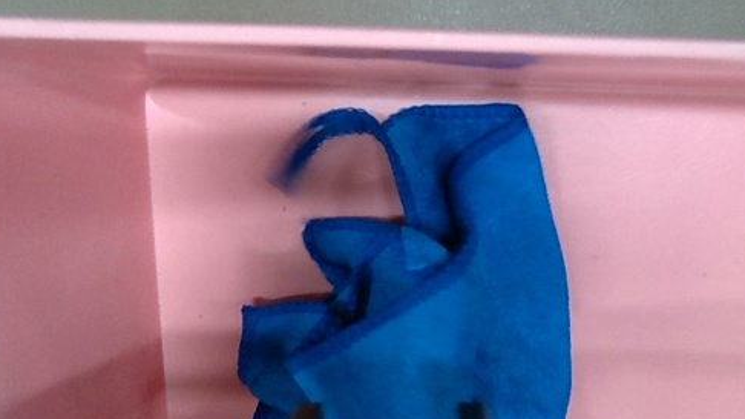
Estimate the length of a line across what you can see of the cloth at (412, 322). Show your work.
True size ≈ 12.5 cm
Endpoints: (242, 322), (567, 322)
Apparent size = 567 − 242 = 325 px
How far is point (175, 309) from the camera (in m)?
0.242
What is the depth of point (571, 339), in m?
0.244
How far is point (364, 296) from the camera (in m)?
0.221
